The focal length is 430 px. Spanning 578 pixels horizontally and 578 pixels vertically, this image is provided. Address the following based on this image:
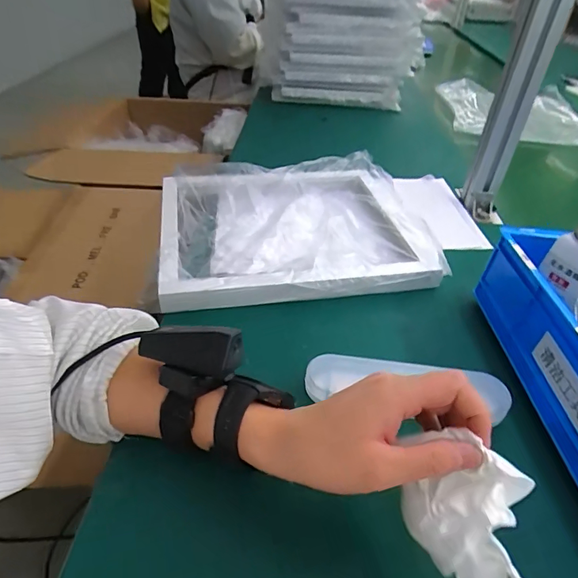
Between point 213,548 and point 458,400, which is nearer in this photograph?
point 458,400

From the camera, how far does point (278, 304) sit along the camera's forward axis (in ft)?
1.610

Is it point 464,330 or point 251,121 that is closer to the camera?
point 464,330

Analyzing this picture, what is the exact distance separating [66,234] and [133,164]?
1.387ft

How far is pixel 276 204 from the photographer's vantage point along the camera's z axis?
64.8cm

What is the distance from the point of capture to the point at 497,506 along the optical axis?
0.233 m

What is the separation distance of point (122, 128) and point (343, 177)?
38.98 inches

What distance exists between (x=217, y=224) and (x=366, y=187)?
0.756ft

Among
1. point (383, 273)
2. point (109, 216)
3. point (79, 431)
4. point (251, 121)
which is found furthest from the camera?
point (251, 121)

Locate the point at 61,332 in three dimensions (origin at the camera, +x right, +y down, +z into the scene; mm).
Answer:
(-177, 34, 338)

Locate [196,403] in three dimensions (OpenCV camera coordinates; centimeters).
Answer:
(-6.5, 8.1, 30.5)

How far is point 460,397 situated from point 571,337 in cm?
15.6

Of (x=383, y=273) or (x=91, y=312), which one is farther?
(x=383, y=273)

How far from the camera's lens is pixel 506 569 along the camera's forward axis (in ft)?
0.747

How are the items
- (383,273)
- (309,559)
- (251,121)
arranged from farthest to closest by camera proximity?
(251,121) → (383,273) → (309,559)

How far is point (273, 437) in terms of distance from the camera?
27.8cm

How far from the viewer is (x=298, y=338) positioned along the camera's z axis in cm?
51.3

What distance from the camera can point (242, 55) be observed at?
4.996 ft

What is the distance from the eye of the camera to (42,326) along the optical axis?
0.324 metres

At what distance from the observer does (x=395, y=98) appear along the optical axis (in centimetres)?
100.5

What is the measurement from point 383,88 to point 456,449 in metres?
0.939

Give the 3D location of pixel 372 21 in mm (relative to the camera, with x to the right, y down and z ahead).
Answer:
(172, -552, 896)

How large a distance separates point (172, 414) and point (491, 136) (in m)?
0.558
